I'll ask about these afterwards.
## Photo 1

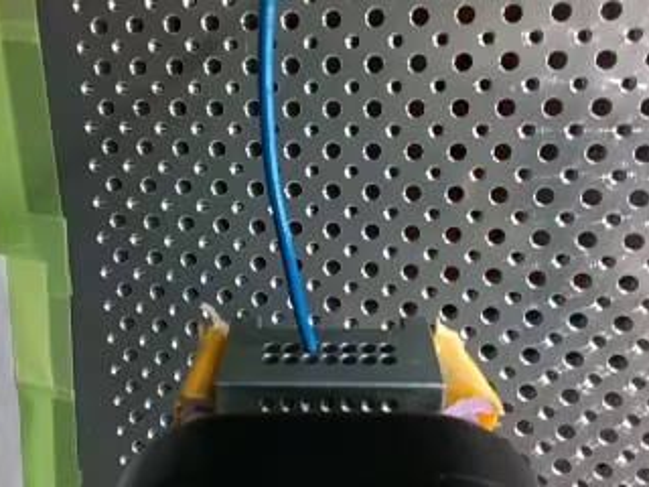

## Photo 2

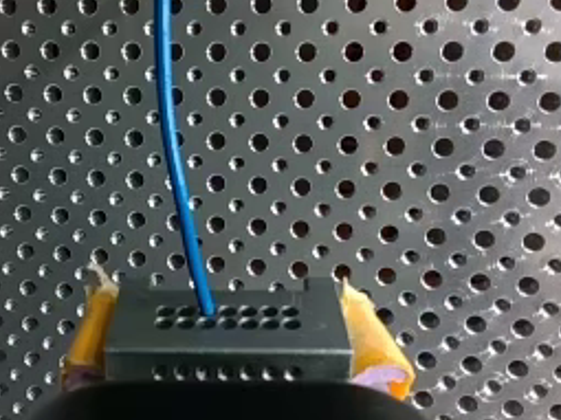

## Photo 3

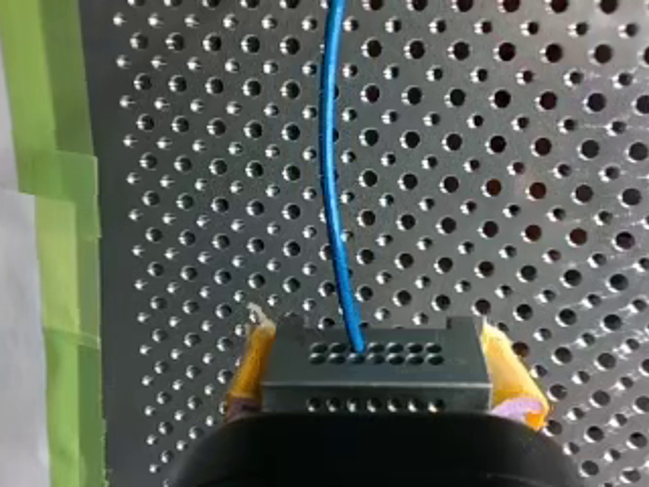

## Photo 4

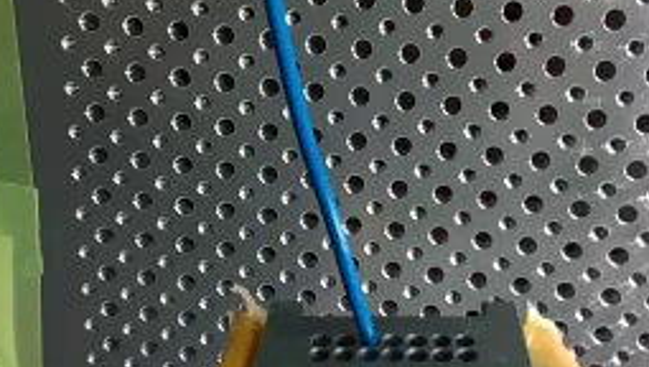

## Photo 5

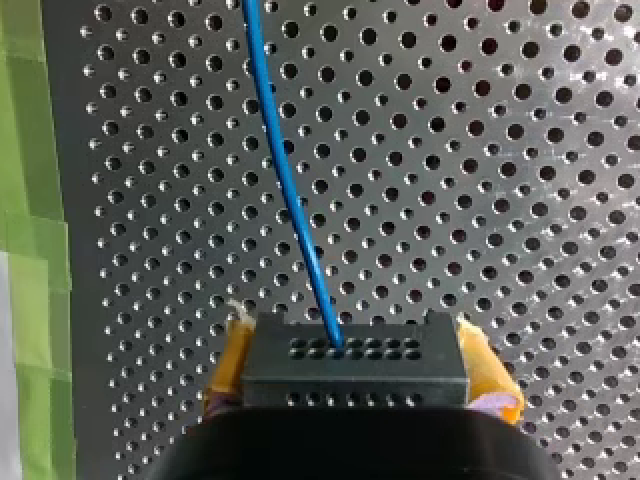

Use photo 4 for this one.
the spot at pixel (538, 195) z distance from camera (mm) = 329
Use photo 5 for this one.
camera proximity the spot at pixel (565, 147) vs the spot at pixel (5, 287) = spot at pixel (565, 147)
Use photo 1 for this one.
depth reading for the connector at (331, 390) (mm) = 104
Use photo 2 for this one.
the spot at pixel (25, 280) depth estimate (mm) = 334
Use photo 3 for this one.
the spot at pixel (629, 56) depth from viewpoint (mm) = 254
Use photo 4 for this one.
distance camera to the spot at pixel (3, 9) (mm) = 353
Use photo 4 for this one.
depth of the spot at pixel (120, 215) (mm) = 375
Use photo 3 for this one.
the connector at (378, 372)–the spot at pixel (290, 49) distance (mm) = 229
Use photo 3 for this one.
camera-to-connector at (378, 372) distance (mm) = 105
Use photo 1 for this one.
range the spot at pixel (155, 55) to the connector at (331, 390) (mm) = 252
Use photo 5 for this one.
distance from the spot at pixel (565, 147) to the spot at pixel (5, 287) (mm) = 348
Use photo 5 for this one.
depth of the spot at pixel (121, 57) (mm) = 332
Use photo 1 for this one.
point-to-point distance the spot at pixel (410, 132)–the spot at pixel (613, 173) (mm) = 93
